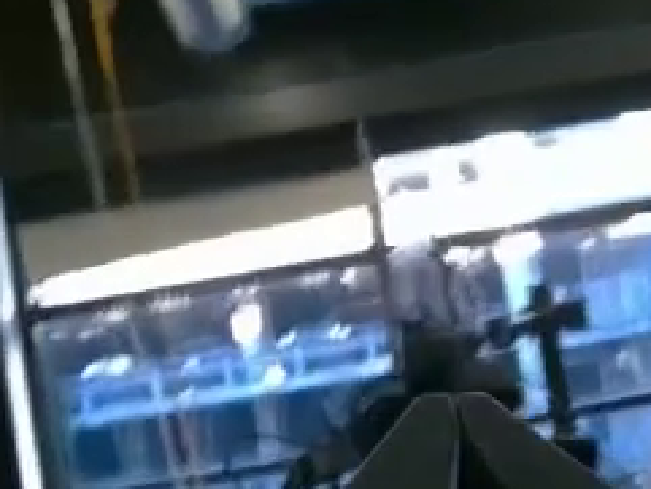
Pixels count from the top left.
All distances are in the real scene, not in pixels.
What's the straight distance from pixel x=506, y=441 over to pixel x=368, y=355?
3.64 metres

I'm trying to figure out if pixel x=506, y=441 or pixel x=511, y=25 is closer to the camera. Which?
pixel x=506, y=441

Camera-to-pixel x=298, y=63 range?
3.74 metres

